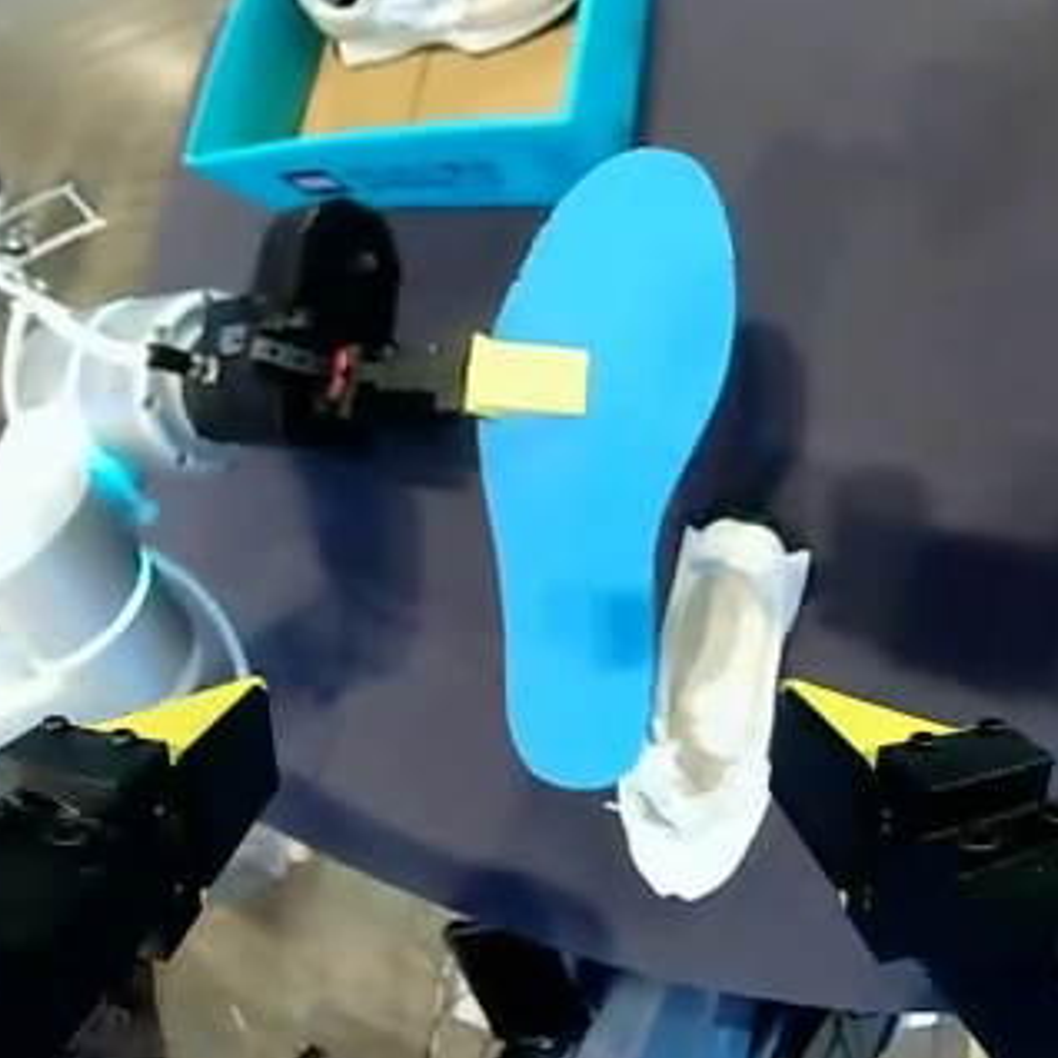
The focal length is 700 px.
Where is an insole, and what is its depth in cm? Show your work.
Location: (630, 267)
Edge pixels: (481, 439), (672, 481)
Size in pixels = sqrt((672 - 481)^2 + (481 - 439)^2) = 196 px
Actual size ≈ 7.1 cm
Depth = focal length * actual size / size in pixels = 700 * 7.1 / 196 = 25.4 cm
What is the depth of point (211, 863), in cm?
7.8
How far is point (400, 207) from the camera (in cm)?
61.6
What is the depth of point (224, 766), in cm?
8.7
